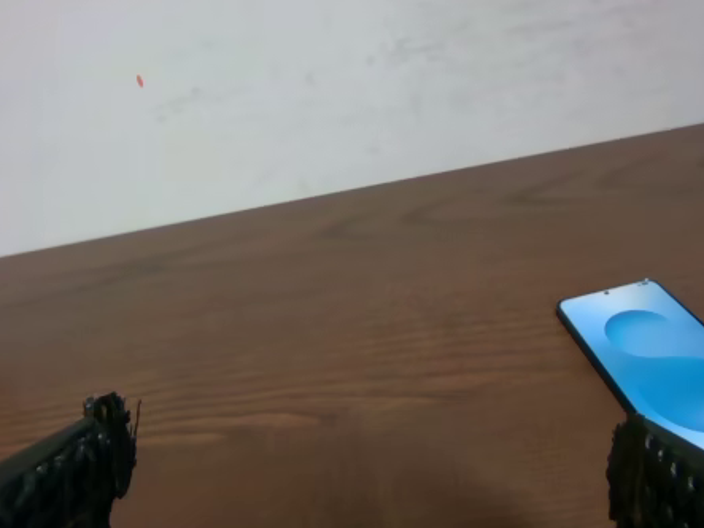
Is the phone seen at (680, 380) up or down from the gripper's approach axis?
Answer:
Down
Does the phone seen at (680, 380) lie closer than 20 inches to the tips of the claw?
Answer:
Yep
